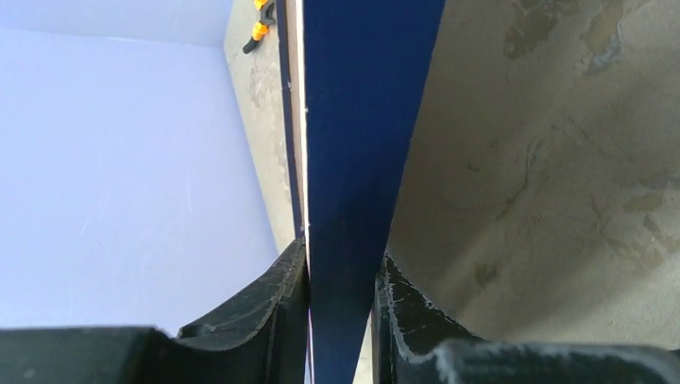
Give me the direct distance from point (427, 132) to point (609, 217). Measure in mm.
roughly 151 millimeters
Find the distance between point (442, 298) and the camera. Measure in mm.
roughly 327 millimeters
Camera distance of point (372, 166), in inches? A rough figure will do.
roughly 4 inches
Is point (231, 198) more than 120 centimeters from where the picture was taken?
nope
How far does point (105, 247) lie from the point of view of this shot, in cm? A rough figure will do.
roughly 59 centimeters
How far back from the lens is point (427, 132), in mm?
roughly 322 millimeters
